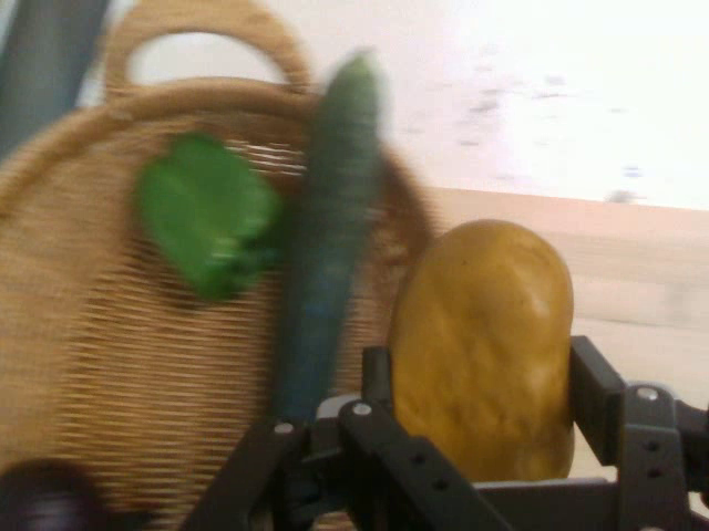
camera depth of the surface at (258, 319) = 373 millimeters
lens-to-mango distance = 164 millimeters
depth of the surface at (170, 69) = 410 millimeters
